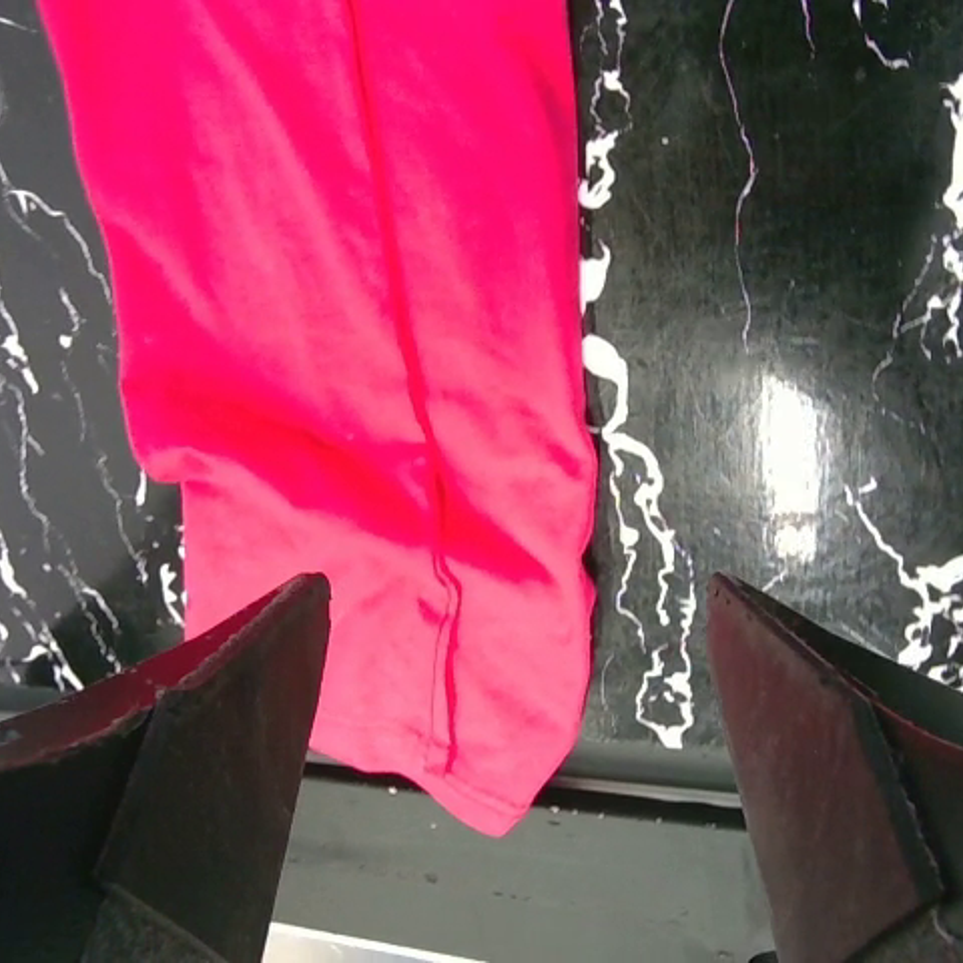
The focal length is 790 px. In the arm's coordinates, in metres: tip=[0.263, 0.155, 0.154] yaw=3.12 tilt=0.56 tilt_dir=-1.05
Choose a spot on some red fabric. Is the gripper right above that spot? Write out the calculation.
Red fabric: pixel (334, 181)
Where the gripper would land: (643, 391)
Error right in the picture: about -0.107 m
Error up in the picture: about 0.070 m
Picture right, in the arm's axes = (cos(yaw), sin(yaw)) = (cos(3.12), sin(3.12)) = (-1.000, 0.022)
Picture up, in the arm's axes = (-sin(yaw), cos(yaw)) = (-0.022, -1.000)
Move = error right * picture right + error up * picture up = -0.107 * (-1.000, 0.022) + 0.070 * (-0.022, -1.000) = (0.105, -0.072) m
New position = tip + move = (0.263, 0.155) + (0.105, -0.072) = (0.368, 0.083) m
Distance to move = sqrt(0.105^2 + (-0.072)^2) = 0.127 m
Lined up (within 0.02 m)? 0.127 >= 0.02, so no
